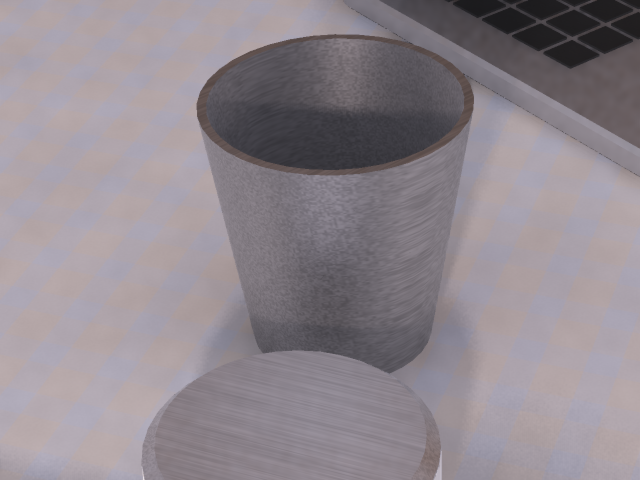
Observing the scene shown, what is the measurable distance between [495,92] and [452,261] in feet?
0.389

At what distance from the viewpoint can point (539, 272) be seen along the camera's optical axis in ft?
2.037

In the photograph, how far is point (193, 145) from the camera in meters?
0.698

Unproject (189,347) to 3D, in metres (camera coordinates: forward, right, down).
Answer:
(0.593, -0.044, 0.036)

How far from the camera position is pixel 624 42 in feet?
2.388

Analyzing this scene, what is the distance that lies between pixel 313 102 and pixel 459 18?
17.9 centimetres

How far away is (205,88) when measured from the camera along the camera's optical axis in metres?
0.558

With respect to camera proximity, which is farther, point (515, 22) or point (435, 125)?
point (515, 22)

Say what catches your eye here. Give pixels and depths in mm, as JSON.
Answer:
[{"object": "cup", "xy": [344, 225], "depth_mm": 528}]

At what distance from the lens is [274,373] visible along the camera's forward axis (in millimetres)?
525

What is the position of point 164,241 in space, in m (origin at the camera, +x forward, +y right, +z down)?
(0.645, -0.056, 0.001)

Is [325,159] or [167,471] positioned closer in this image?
[167,471]

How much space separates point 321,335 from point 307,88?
85mm

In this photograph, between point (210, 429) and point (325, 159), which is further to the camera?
point (325, 159)

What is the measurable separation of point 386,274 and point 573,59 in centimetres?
20.8

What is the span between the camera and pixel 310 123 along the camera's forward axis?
0.594m

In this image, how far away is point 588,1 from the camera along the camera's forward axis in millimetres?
761

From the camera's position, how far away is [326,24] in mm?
777
